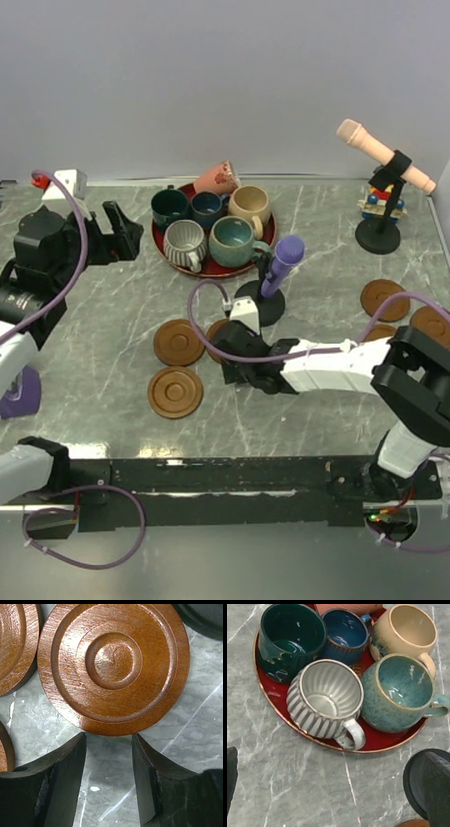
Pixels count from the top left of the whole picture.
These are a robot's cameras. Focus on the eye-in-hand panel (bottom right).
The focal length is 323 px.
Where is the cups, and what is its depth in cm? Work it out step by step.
Location: (327, 696)
Edge pixels: (324, 659), (326, 738)
Span in the image = √((326 - 324)² + (738 - 659)²) = 79 px
Real span ≈ 10.4 cm
Depth = focal length × real span / span in the image = 323 × 10.4 / 79 = 42.5 cm
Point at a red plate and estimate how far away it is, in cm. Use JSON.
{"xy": [379, 745], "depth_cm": 47.9}
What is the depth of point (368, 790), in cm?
45.7
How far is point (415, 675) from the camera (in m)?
0.476
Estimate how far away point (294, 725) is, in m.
0.444
